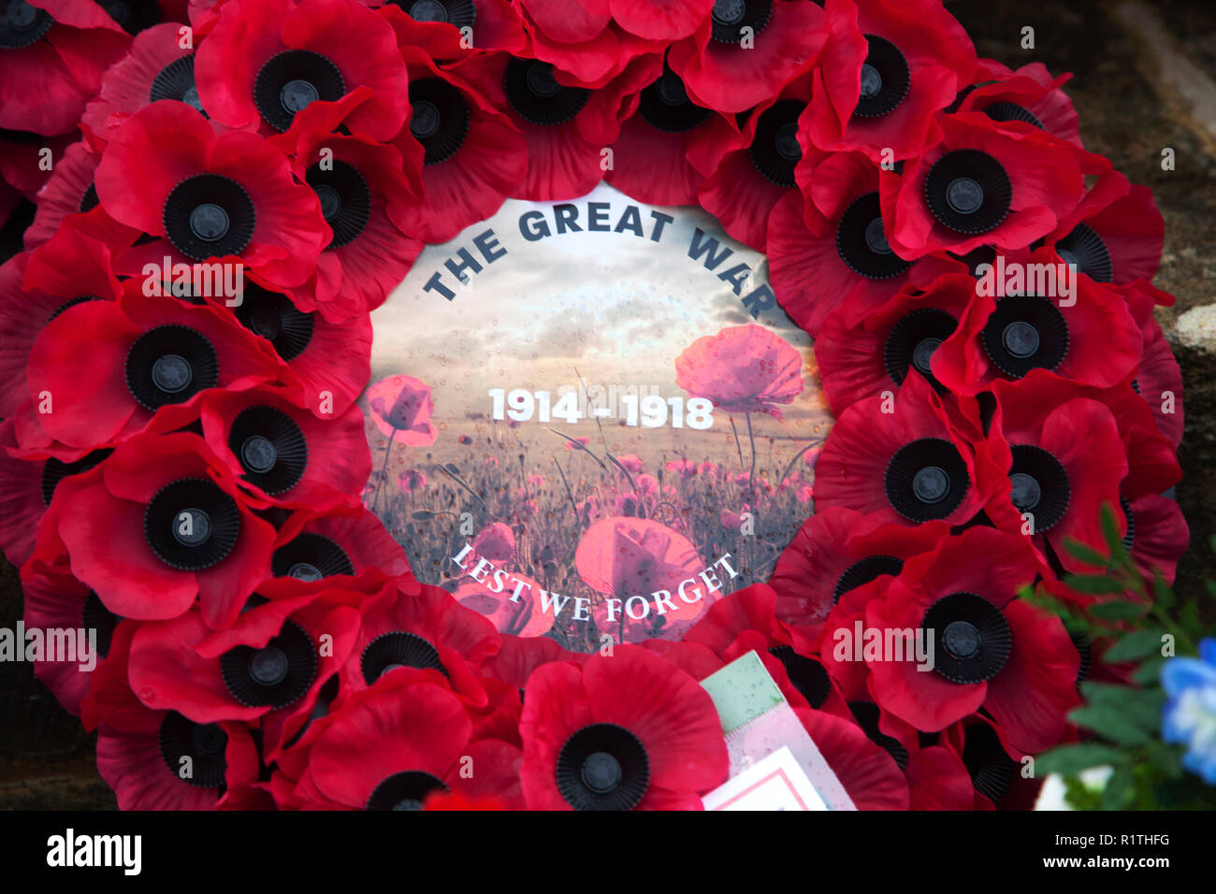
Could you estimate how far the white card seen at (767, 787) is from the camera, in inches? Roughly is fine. Approximately 23 in.
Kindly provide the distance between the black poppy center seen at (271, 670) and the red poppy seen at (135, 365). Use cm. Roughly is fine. It's about 12 cm.
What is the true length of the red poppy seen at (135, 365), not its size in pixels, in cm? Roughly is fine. I make the red poppy seen at (135, 365) about 9 cm.
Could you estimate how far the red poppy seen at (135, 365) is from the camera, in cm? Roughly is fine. Roughly 63 cm from the viewpoint.
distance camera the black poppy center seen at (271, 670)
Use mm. Maybe 610 mm.
